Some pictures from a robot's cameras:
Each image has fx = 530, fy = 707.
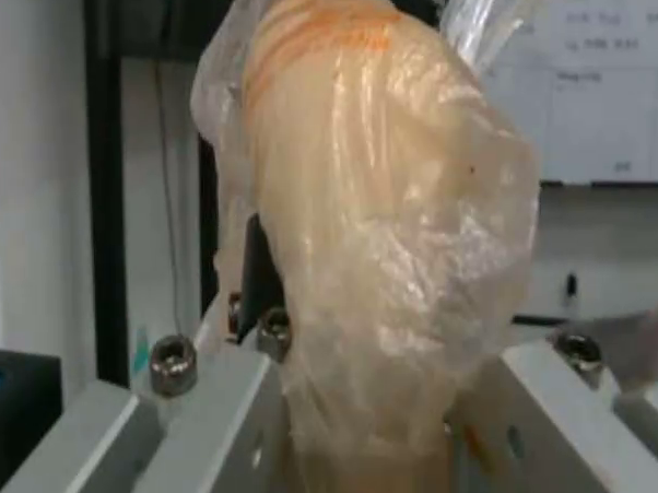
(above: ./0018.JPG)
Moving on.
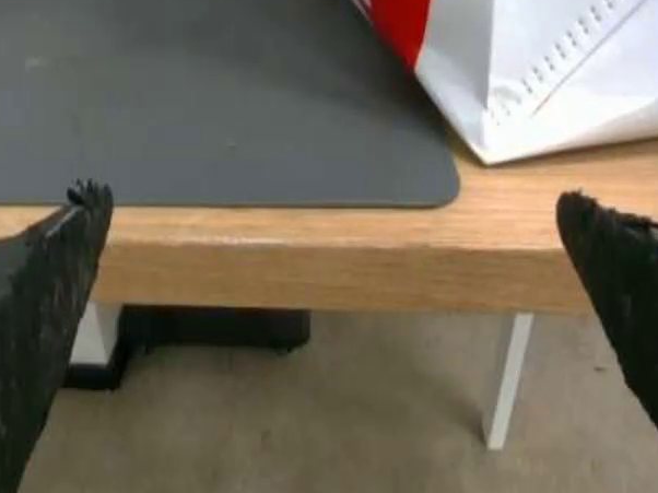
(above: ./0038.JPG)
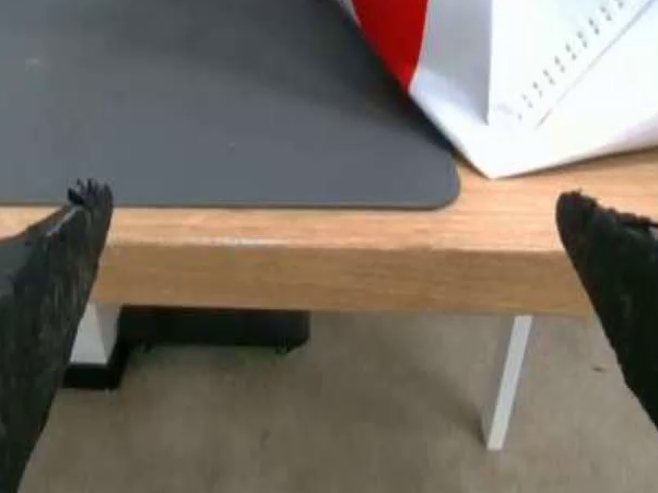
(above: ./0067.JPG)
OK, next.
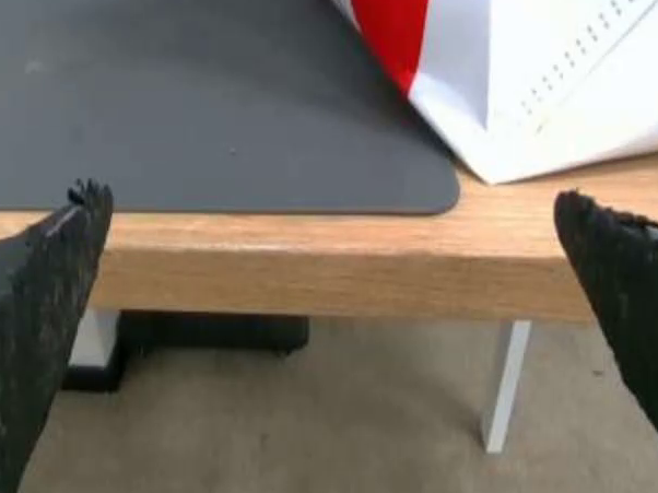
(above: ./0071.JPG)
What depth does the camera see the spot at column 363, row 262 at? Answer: approximately 8.5in
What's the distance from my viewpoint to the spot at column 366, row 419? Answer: approximately 44.7in
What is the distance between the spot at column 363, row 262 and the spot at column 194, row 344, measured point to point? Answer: approximately 42.9in
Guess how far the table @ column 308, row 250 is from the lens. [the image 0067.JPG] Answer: approximately 8.4in
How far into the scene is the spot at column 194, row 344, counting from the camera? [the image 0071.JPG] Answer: approximately 48.8in
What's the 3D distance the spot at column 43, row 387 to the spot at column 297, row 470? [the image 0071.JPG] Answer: approximately 39.3in
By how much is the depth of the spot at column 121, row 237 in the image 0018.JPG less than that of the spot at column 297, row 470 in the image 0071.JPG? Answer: 8.2in
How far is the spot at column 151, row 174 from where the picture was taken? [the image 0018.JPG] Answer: approximately 42.5in
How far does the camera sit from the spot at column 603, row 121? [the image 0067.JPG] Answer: approximately 9.5in
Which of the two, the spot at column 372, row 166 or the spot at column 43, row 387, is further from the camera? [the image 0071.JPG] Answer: the spot at column 372, row 166
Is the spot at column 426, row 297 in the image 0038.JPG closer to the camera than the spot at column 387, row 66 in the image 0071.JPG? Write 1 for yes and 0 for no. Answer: 1
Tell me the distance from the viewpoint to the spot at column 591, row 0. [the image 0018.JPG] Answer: approximately 95.8in
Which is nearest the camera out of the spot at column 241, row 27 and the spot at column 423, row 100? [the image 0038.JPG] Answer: the spot at column 423, row 100
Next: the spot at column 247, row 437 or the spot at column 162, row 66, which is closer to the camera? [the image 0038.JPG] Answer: the spot at column 162, row 66
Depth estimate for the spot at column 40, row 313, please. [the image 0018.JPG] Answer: approximately 31.4in
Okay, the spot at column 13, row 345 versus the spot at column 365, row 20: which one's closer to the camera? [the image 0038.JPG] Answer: the spot at column 13, row 345
